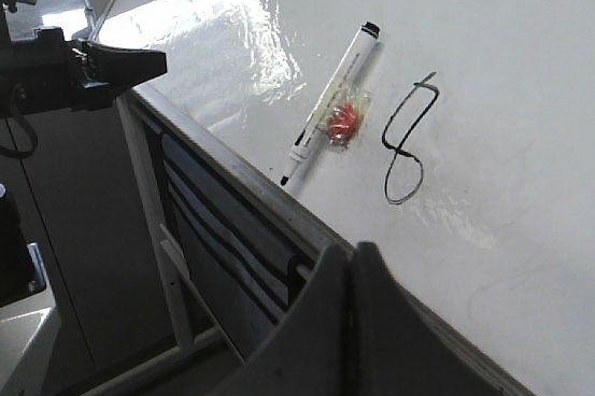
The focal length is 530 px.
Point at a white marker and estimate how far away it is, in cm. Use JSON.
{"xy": [364, 40], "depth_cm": 39.0}
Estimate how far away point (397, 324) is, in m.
0.079
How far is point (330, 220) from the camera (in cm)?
37.9
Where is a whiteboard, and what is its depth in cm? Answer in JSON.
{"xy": [541, 234], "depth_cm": 27.5}
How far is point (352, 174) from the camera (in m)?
0.379
